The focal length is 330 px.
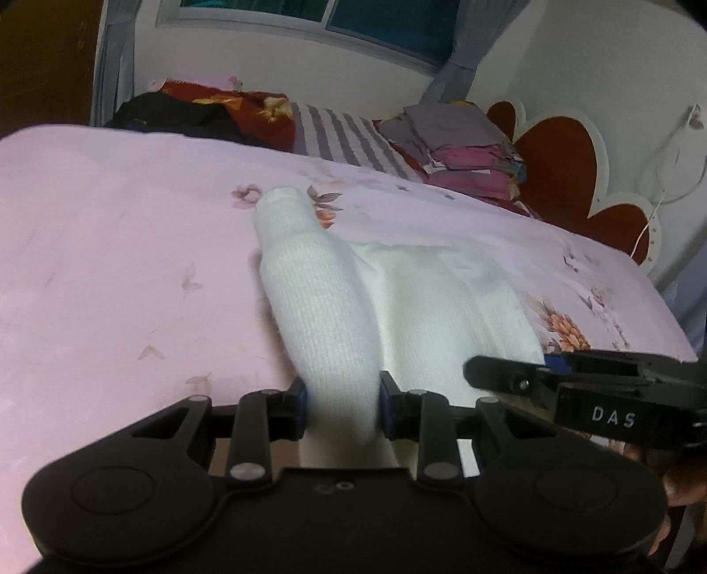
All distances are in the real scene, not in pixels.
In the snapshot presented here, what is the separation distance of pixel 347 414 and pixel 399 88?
2.085 m

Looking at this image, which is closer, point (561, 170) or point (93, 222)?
point (93, 222)

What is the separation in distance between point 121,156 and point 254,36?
5.215 feet

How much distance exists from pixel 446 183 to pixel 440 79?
89.4 cm

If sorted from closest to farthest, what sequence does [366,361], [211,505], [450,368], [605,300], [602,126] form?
[211,505] < [366,361] < [450,368] < [605,300] < [602,126]

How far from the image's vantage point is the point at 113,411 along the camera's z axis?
0.158 m

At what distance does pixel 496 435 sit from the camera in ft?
0.239

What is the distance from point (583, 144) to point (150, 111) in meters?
1.836

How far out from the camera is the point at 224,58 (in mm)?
1331

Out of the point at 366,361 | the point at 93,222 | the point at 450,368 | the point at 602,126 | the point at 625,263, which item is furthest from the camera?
the point at 602,126

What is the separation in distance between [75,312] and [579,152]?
6.092 feet

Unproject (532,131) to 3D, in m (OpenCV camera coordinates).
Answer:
(1.050, -0.966, 1.474)

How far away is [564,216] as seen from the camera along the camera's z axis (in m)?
1.337

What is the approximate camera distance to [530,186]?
152.0cm

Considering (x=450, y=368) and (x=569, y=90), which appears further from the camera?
(x=569, y=90)

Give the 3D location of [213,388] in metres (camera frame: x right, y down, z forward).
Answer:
(-0.088, 0.058, 0.197)

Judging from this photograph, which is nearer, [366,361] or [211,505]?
[211,505]

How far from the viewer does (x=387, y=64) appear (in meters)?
1.564

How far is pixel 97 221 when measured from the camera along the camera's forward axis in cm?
24.3

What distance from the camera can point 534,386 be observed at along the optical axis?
141 millimetres

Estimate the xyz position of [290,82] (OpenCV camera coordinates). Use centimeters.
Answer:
(-32.9, -124.0, 154.9)

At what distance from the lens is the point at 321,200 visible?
1.284 ft

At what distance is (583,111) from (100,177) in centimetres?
200.6
